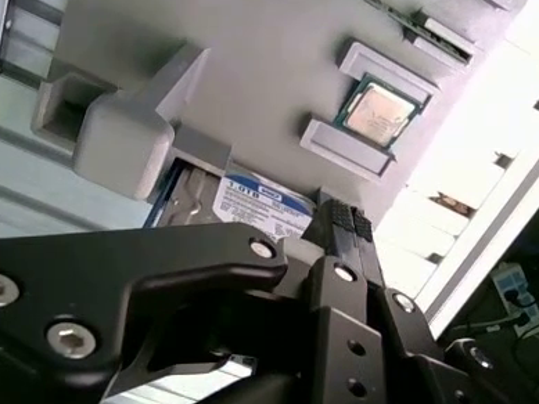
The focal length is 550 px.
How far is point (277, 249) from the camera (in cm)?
11.8
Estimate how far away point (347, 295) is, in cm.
11.6
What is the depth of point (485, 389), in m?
0.109
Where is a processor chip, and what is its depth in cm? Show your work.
Pixel: (378, 114)
Endpoints: (350, 99), (405, 128)
Size in the image = sqrt((405 - 350)^2 + (128 - 99)^2) = 62 px
Real size ≈ 3.7 cm
Distance from the camera = focal length * real size / size in the image = 550 * 3.7 / 62 = 32.8 cm
